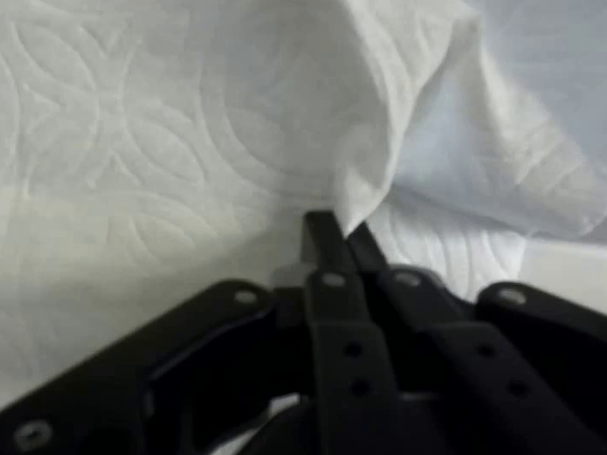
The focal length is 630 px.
**Question:** How far does the spot at pixel (33, 27) lie from the point of view of this shot? No need to be exact.
**Answer:** approximately 14 centimeters

**Question:** How far does the spot at pixel (202, 112) lie from the point of view of this shot? No need to be exact.
**Answer:** approximately 15 centimeters

**Question:** depth from camera for the spot at pixel (479, 150)
No need to be exact.
**Answer:** approximately 16 centimeters

**Question:** Let me know the depth of the spot at pixel (100, 247). No need to be exact.
**Answer:** approximately 16 centimeters

**Question:** Not the pixel distance, the real one: how far is the spot at pixel (479, 150) from the spot at pixel (557, 210)? No need to be exact.
**Answer:** approximately 3 centimeters

